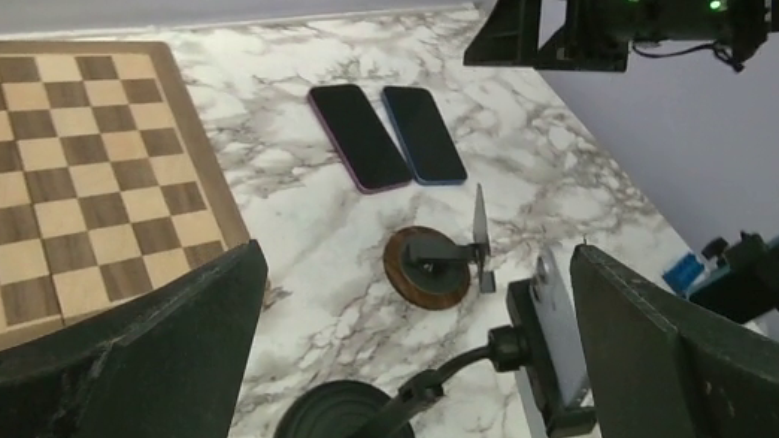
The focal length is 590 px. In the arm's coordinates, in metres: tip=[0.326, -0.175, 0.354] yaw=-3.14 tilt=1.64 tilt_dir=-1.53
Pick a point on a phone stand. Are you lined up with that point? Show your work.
Phone stand: pixel (426, 265)
Going straight down, the gripper lands: below the image
Error right in the image: about 0.138 m
Error up in the image: about 0.256 m
Image right, in the arm's axes = (cos(yaw), sin(yaw)) = (cos(-3.14), sin(-3.14)) = (-1.000, -0.002)
Image up, in the arm's axes = (-sin(yaw), cos(yaw)) = (0.002, -1.000)
Move = error right * image right + error up * image up = 0.138 * (-1.000, -0.002) + 0.256 * (0.002, -1.000) = (-0.137, -0.256) m
Target = tip + move = (0.326, -0.175) + (-0.137, -0.256) = (0.189, -0.431) m
Distance to move = sqrt((-0.137)^2 + (-0.256)^2) = 0.290 m
Lined up (within 0.02 m)? 0.290 >= 0.02, so no
